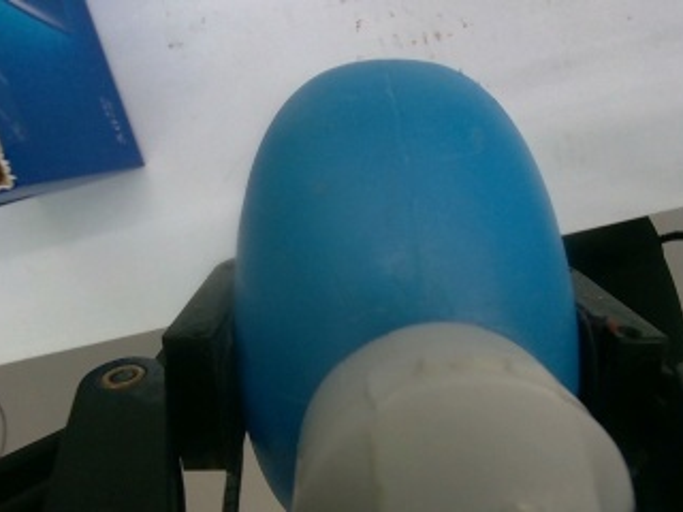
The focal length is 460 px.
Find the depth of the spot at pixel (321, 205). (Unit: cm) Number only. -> 7.6
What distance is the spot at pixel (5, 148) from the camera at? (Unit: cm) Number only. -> 22.9
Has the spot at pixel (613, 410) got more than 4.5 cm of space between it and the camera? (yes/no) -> Yes.
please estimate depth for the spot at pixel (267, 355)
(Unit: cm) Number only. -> 7.6
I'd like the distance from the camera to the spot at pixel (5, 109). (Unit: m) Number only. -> 0.235
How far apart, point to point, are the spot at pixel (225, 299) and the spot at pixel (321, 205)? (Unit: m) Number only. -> 0.027
